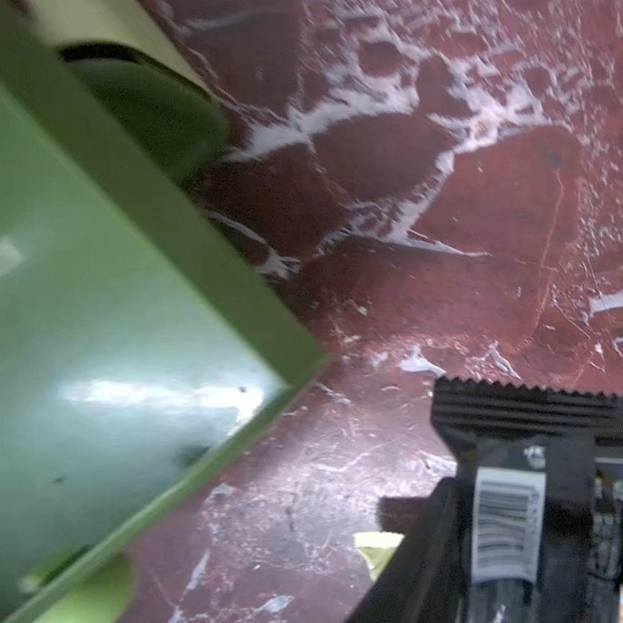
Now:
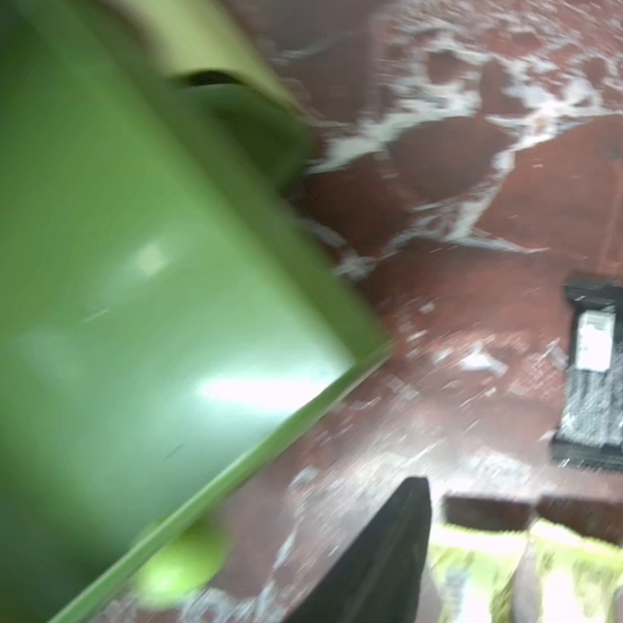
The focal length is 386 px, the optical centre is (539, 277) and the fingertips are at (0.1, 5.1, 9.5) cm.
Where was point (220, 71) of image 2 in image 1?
[111, 44]
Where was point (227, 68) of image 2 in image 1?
[118, 40]
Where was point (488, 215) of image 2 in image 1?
[427, 218]
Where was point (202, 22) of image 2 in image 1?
out of view
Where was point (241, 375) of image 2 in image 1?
[143, 393]
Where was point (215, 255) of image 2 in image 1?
[102, 251]
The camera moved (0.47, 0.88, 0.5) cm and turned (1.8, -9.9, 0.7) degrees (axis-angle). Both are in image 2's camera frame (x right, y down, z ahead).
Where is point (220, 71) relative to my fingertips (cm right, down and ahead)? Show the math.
In image 1: (111, 44)
Lens distortion: small
Without the rotation = (111, 44) rotated by (-1.8, 9.9, -0.7) degrees = (240, 97)
Parallax in y = 97 − 71 = 26 px
Pixels from centre = 97 − 277 = -180 px
Depth = (focal length × move down − pixels from centre × move ahead) ÷ parallax = (386 × 0.88 − (-180) × 0.5) ÷ 26 = (339.68 − (-90)) ÷ 26 = 429.68 ÷ 26 = 16.5 cm
Right of the camera ≈ -13.7 cm
Down from the camera ≈ -8.2 cm
From the fingertips = (right, down, depth) − fingertips = (-13.7, -8.2, 16.5) − (0.1, 5.1, 9.5) = (-13.8, -13.3, 7.0) cm
Between the fingers? no
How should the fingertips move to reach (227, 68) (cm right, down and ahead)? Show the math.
In image 1: (118, 40)
Lens distortion: small
Without the rotation = (118, 40) rotated by (-1.8, 9.9, -0.7) degrees = (245, 93)
Parallax in y = 93 − 68 = 25 px
Pixels from centre = 93 − 277 = -184 px
Depth = (focal length × move down − pixels from centre × move ahead) ÷ parallax = (386 × 0.88 − (-184) × 0.5) ÷ 25 = (339.68 − (-92)) ÷ 25 = 431.68 ÷ 25 = 17.3 cm
Right of the camera ≈ -14.0 cm
Down from the camera ≈ -8.7 cm
From the fingertips = (right, down, depth) − fingertips = (-14.0, -8.7, 17.3) − (0.1, 5.1, 9.5) = (-14.1, -13.8, 7.8) cm
Between the fingers? no
